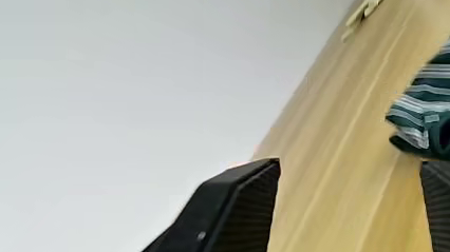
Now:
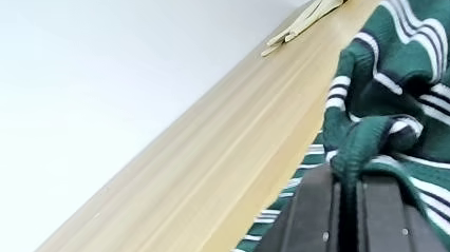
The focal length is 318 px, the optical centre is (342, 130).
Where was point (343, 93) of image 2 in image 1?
moved
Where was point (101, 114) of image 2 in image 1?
[209, 132]
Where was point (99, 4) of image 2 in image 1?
[186, 24]
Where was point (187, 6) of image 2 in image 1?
[264, 7]
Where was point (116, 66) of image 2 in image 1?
[213, 82]
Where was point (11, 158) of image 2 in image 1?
[138, 189]
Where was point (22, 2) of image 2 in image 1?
[118, 37]
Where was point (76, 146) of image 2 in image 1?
[193, 167]
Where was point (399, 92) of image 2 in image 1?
moved
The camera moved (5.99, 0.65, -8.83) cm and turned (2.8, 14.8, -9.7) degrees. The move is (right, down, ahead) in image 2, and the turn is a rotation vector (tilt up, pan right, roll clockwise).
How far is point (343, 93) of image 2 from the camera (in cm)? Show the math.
Match in image 1: it moved, so can't triangulate
Depth by eye ≈ 10.4 cm
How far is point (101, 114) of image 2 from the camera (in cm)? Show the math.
Match in image 1: (209, 132)
Lens distortion: small
With the camera's turn undone = (209, 132) rotated by (-2.8, -14.8, 9.7) degrees = (99, 115)
Parallax in x = 99 - 101 = -2 px, too small to triangulate
Depth by eye ≈ 64.0 cm
